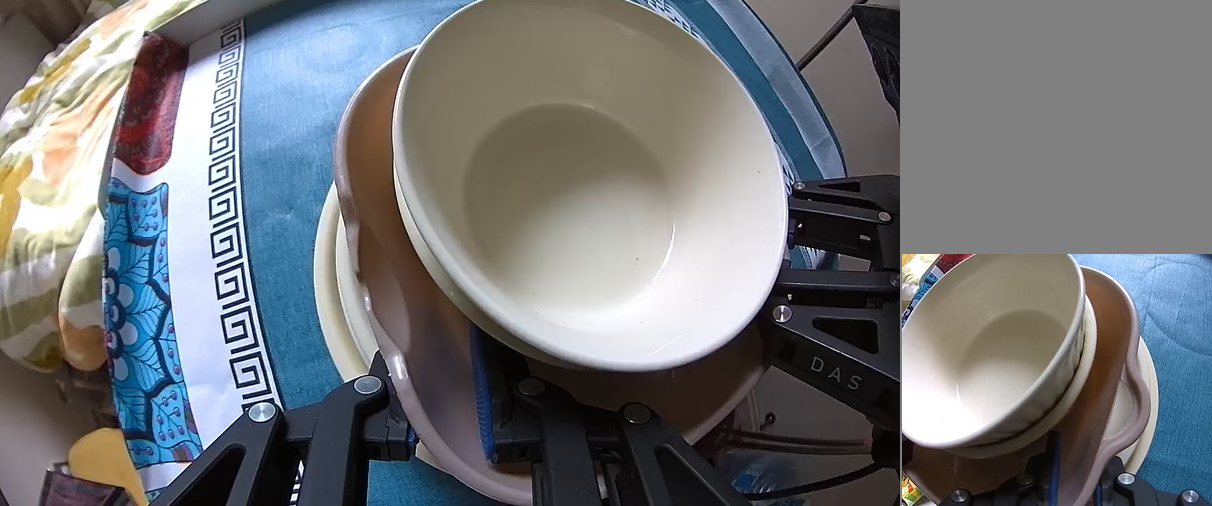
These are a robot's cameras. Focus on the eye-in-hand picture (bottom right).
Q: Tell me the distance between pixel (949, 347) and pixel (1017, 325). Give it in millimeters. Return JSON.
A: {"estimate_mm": 43}
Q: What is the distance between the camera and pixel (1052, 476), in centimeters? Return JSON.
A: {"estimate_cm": 7.6}
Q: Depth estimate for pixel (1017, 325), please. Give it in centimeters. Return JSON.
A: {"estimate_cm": 11.5}
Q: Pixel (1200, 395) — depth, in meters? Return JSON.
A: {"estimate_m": 0.140}
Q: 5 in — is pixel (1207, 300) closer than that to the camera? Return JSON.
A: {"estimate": false}
